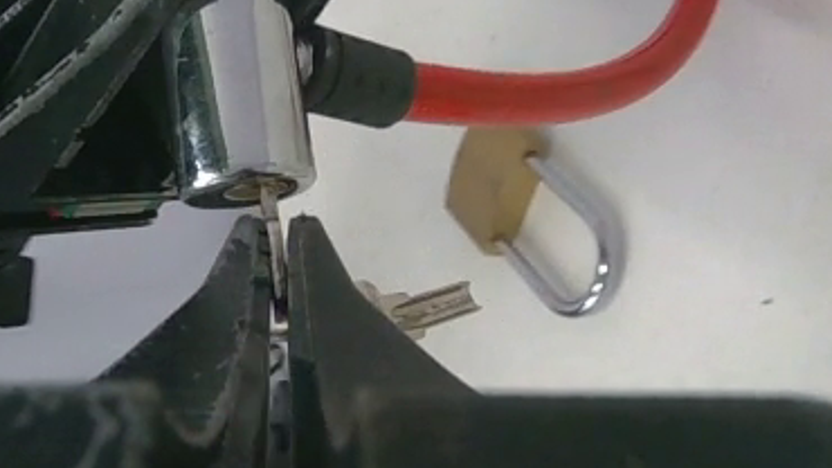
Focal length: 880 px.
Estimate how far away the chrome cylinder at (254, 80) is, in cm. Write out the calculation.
Real span: about 2.1 cm
Edges: (176, 87), (297, 77)
Apparent span = sqrt((297 - 176)^2 + (87 - 77)^2) = 121 px
Distance = focal length * real span / apparent span = 880 * 2.1 / 121 = 15.3 cm
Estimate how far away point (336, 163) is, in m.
0.61
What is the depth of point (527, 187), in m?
0.38
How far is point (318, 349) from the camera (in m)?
0.09
